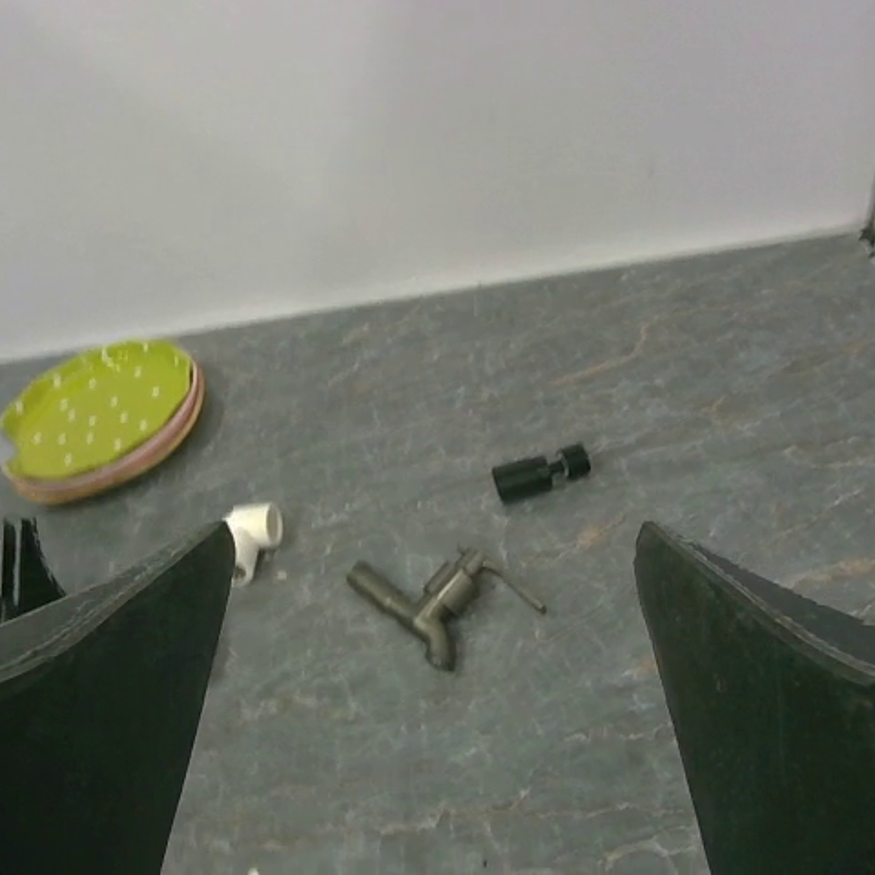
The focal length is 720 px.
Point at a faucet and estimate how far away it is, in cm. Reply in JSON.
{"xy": [451, 587], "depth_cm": 46.3}
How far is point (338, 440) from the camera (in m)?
0.63
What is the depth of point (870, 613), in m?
0.41
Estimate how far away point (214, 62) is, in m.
0.64
